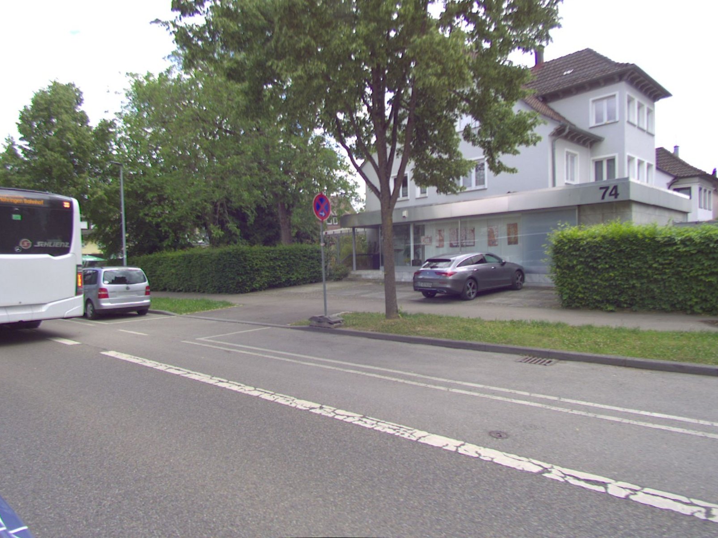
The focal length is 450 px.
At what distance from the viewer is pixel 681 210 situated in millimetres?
18946

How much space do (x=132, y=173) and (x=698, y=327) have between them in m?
31.6

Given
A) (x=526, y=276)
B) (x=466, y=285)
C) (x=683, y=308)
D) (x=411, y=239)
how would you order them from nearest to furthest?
(x=683, y=308), (x=466, y=285), (x=526, y=276), (x=411, y=239)

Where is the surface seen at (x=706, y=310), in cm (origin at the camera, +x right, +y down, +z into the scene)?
(728, 86, 978)

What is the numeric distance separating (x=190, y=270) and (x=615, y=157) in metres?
20.8

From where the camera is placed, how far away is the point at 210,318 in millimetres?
12686

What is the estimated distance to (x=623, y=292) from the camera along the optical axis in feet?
34.9

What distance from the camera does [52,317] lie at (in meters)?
8.47

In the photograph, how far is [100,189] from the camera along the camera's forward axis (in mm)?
23921

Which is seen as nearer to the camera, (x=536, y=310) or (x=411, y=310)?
(x=536, y=310)

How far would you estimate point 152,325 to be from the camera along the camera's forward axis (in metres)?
11.8

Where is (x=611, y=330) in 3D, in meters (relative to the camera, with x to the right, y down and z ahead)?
(4.41, 1.05, 8.06)

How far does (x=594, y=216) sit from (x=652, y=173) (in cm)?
1081

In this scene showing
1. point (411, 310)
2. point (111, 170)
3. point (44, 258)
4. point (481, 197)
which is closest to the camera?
point (44, 258)

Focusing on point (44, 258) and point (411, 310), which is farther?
point (411, 310)

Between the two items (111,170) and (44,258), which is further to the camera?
(111,170)

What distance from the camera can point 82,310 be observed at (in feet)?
29.2

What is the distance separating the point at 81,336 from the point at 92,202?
311 cm

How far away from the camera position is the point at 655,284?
10.2 m

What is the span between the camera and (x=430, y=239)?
20.6m

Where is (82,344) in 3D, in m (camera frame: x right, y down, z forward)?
(-5.63, 1.50, 8.87)

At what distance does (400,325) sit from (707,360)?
5.01m

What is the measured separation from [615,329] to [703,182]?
2926 centimetres
